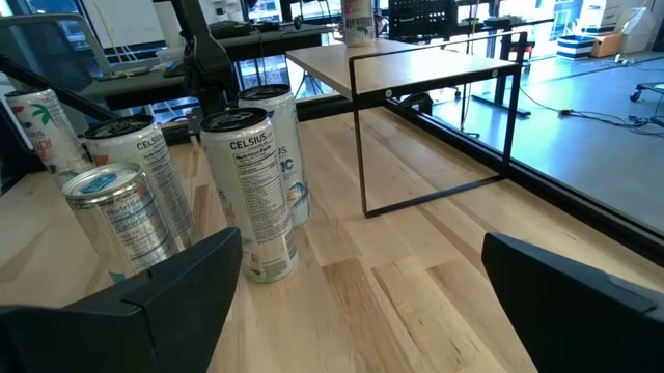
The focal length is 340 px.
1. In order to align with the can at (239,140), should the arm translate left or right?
Left, no doubt.
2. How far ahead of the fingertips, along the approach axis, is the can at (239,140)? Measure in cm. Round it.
15 cm.
